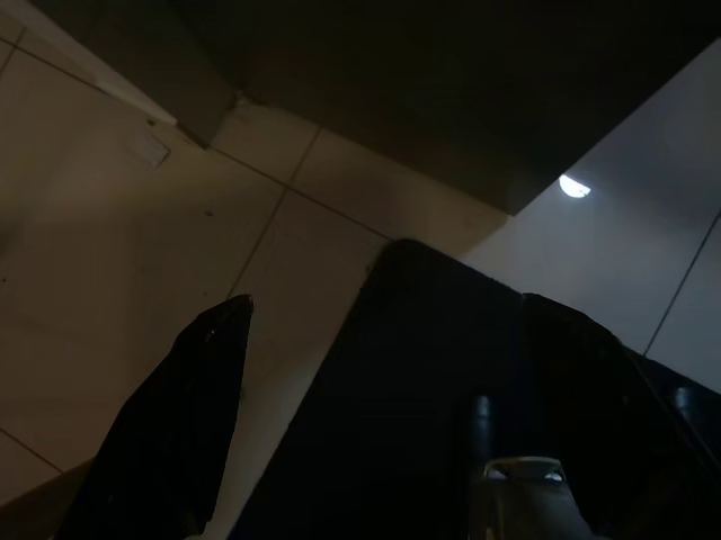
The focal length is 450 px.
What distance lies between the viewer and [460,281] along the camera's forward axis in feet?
2.289

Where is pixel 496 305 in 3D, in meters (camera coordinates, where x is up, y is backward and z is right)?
(-0.052, -0.686, 0.206)

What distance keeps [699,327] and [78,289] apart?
3.374 feet

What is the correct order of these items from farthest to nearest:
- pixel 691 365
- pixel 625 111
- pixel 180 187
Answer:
pixel 180 187, pixel 691 365, pixel 625 111

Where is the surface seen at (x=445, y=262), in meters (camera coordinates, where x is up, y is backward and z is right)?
(0.013, -0.704, 0.131)

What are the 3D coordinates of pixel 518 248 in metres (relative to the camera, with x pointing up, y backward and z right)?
(0.036, -0.690, 0.241)

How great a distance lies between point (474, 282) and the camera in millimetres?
694

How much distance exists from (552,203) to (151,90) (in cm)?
59.4

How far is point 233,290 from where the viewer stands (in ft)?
2.477

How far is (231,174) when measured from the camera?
77.1 centimetres

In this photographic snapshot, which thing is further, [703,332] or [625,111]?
[703,332]

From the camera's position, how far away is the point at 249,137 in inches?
30.28

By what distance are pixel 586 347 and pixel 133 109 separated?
0.913 metres

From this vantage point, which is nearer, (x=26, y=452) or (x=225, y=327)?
(x=225, y=327)

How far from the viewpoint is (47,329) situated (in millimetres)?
825

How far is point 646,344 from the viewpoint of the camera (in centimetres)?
65.8

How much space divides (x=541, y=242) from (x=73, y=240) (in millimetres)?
816

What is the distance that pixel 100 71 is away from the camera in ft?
1.899

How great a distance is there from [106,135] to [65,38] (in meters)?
0.364

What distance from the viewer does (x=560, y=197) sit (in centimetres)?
68.9

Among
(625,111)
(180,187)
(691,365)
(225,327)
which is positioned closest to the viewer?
(225,327)

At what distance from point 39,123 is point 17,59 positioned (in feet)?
0.440
